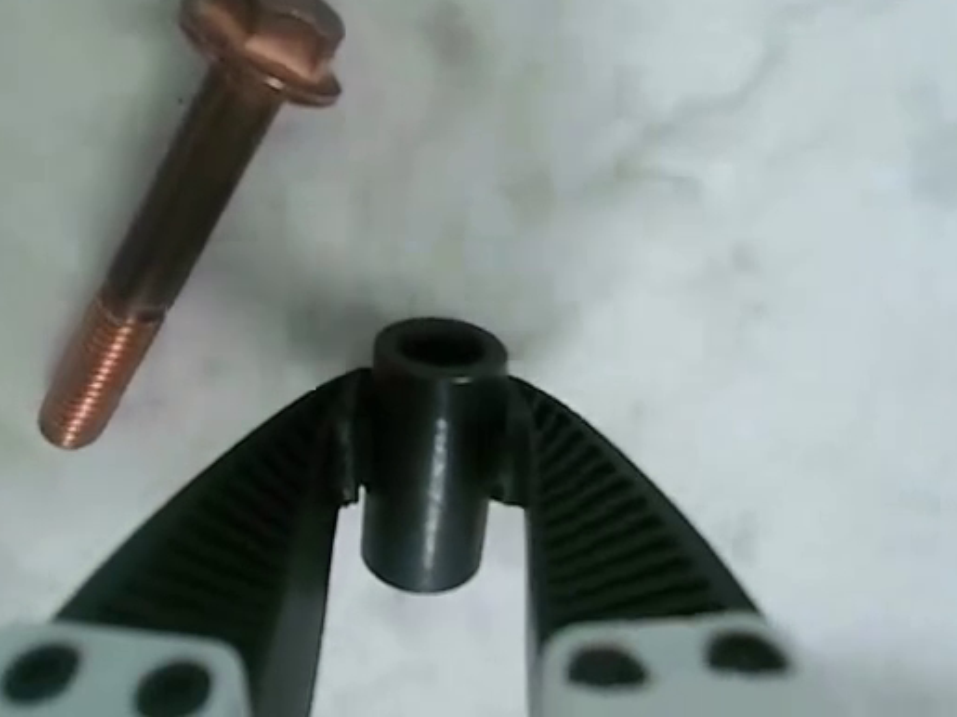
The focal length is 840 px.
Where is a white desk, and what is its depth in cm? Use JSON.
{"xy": [770, 104], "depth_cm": 11.2}
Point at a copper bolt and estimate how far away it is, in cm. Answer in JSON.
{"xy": [196, 197], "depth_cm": 10.9}
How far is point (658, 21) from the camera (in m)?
0.107
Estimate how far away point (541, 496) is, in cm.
10.1
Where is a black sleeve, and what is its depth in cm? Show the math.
Location: (435, 467)
Edge pixels: (415, 591), (471, 325)
Apparent size = √((471 - 415)² + (591 - 325)²) = 272 px
Actual size ≈ 4.1 cm
Depth = focal length · actual size / apparent size = 840 · 4.1 / 272 = 12.7 cm
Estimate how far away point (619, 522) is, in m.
0.096
